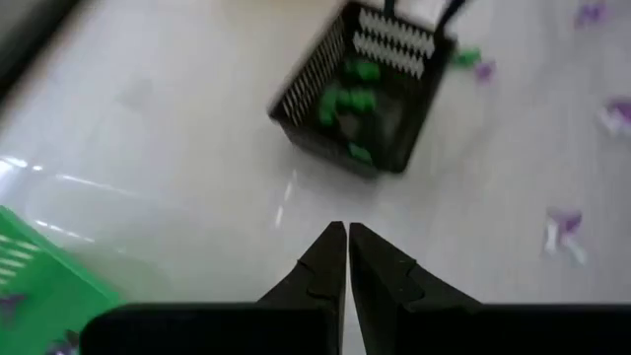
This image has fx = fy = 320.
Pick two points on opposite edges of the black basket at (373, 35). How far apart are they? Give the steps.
Actual span ≈ 10.9 cm
Edge pixels: (315, 48), (434, 96)
Apparent span = √((434 - 315)² + (96 - 48)²) = 128 px
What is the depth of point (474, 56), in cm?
34.0
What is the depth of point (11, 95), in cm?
29.5
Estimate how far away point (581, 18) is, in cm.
37.8
